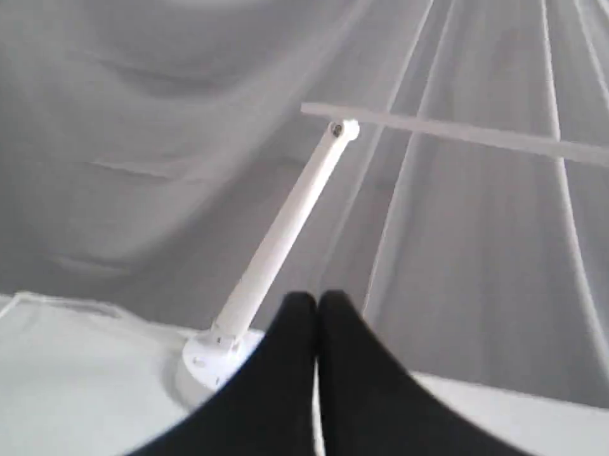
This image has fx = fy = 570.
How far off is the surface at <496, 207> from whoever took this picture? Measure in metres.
1.47

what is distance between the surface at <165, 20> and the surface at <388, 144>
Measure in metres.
0.62

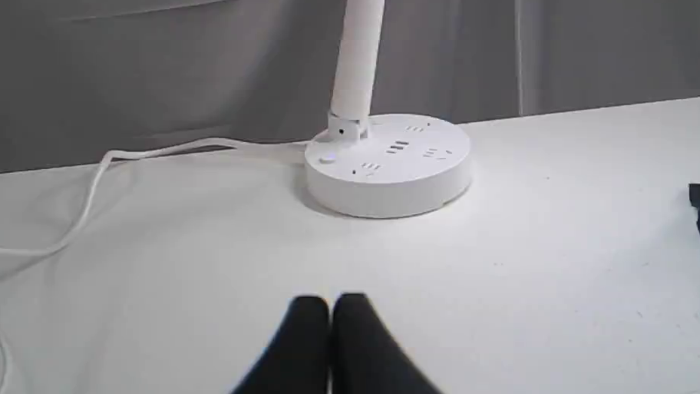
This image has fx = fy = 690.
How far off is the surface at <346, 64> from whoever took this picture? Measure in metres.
0.58

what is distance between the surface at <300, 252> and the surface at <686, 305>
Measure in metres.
0.26

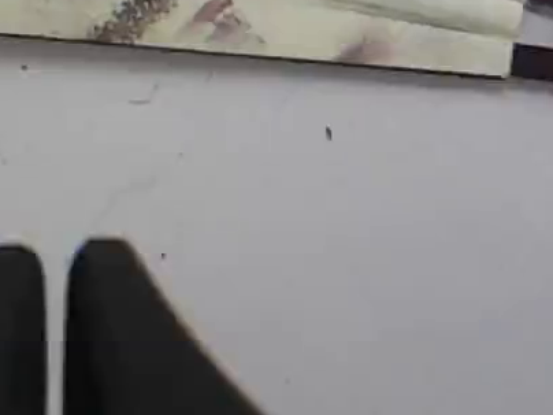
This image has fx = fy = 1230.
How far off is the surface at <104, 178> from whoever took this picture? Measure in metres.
0.35

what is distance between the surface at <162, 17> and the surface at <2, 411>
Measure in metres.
0.26

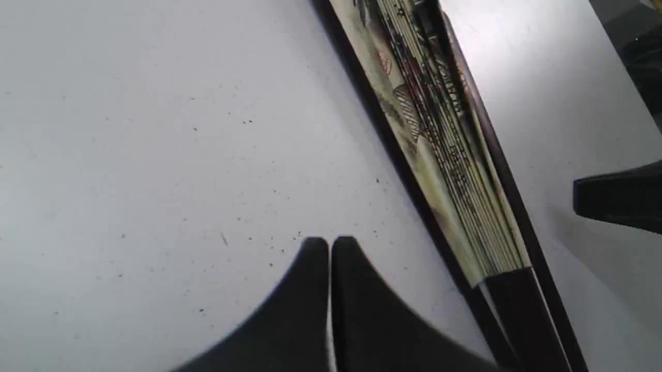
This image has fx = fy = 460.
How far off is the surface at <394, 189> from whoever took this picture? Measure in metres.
0.25

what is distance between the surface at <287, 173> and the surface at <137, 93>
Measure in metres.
0.07

